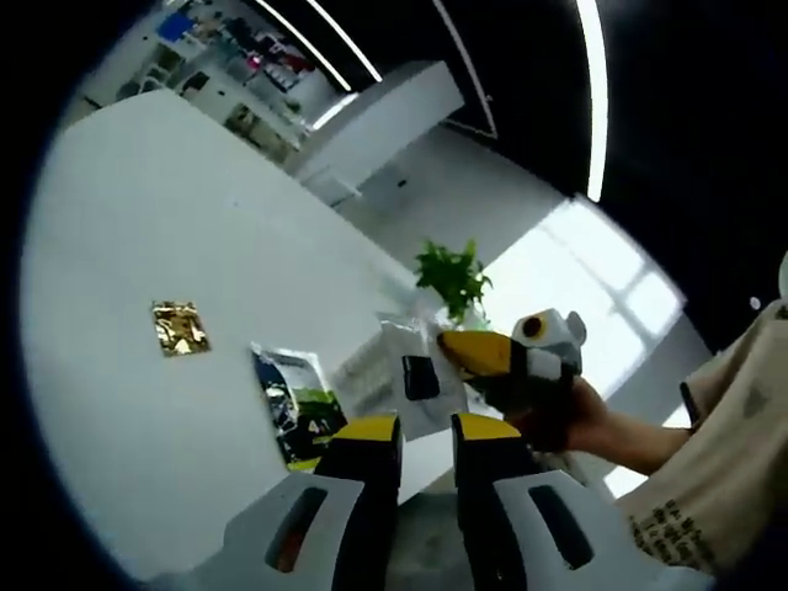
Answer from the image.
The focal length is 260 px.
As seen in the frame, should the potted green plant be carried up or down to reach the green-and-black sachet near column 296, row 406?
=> down
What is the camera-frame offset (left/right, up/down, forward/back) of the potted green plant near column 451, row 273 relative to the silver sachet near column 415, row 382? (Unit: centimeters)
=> right by 13.5 cm, up by 15.8 cm, forward by 95.3 cm
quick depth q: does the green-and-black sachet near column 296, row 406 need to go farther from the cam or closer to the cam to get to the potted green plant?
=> farther
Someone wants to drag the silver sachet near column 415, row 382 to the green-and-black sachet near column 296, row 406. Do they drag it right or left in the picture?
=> left
